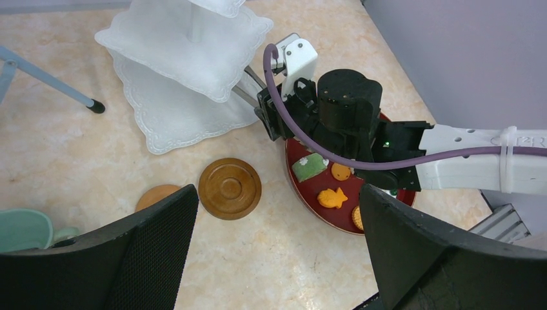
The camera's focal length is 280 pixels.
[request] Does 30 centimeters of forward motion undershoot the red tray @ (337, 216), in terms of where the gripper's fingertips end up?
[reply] No
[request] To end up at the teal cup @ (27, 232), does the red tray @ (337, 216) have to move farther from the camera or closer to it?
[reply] closer
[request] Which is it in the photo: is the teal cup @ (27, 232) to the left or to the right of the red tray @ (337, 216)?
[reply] left
